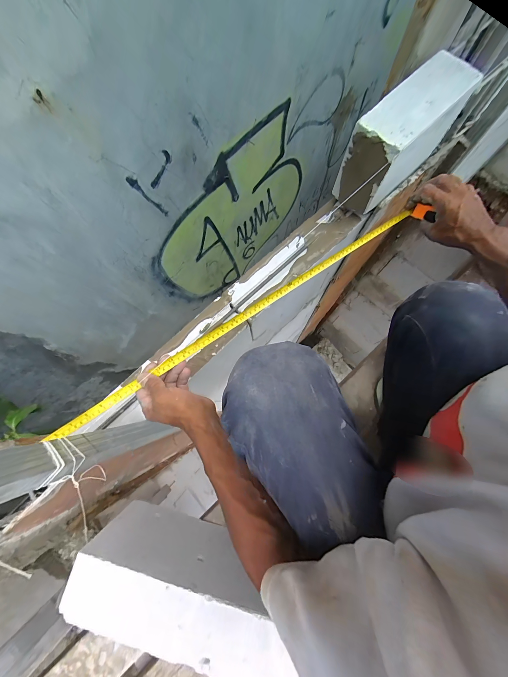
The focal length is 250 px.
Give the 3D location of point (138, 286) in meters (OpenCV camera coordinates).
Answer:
(-0.669, -0.298, 1.458)

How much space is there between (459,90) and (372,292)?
97.9 centimetres

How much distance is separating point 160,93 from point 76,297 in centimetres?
89.3

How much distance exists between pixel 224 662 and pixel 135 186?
134.4 centimetres

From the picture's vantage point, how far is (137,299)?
60.54 inches

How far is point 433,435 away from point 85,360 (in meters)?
1.82

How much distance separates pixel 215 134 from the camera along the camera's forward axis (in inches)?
43.26

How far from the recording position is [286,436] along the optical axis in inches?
9.26

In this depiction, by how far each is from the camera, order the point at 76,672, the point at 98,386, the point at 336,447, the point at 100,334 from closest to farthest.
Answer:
the point at 336,447
the point at 76,672
the point at 100,334
the point at 98,386

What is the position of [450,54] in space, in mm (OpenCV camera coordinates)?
(381, -550, 487)

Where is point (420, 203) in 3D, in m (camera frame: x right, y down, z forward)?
(0.326, -0.264, 0.492)

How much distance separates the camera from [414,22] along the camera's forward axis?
40.7cm

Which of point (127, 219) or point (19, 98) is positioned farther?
point (127, 219)

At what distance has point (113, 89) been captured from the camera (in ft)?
2.51

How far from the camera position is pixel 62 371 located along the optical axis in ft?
5.00

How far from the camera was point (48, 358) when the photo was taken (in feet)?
4.38

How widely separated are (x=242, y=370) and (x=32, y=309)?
122.9cm

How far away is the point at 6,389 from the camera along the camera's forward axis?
1315mm

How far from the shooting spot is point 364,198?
1.781 ft

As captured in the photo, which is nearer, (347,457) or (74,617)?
(347,457)

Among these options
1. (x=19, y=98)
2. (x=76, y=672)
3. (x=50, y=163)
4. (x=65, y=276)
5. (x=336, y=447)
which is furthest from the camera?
(x=65, y=276)

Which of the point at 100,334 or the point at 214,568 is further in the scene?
the point at 100,334

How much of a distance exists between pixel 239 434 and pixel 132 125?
42.86 inches
